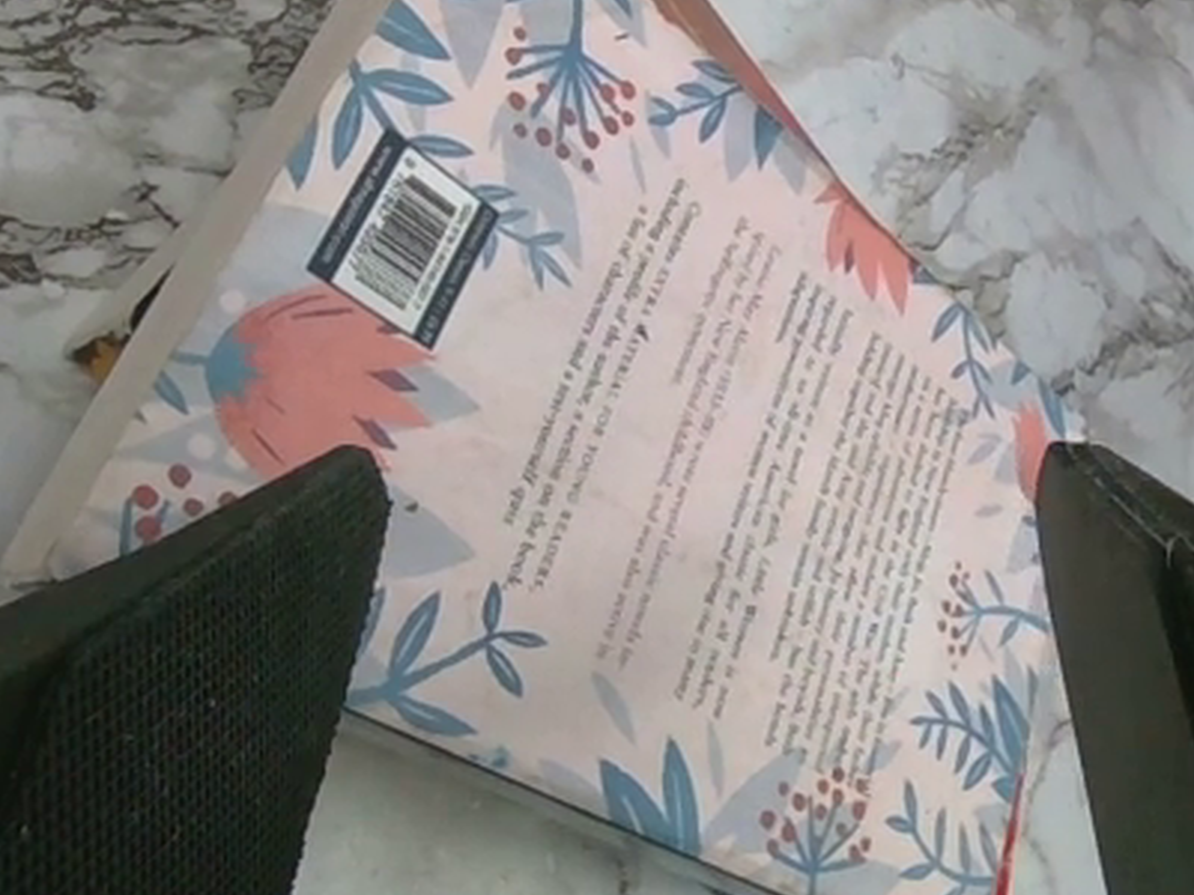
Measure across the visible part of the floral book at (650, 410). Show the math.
Physical span ≈ 12.8 cm
Edges: (483, 778), (781, 124)
Span in pixels = sqrt((781 - 483)^2 + (778 - 124)^2) = 719 px
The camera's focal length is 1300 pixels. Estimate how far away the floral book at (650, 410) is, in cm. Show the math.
Distance = focal length * physical span / span in pixels = 1300 * 12.8 / 719 = 23.1 cm
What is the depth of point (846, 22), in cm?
40.2
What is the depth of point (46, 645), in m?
0.09
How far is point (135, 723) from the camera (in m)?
0.09
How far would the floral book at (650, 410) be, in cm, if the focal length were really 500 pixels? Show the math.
Distance = focal length * physical span / span in pixels = 500 * 12.8 / 719 = 8.9 cm
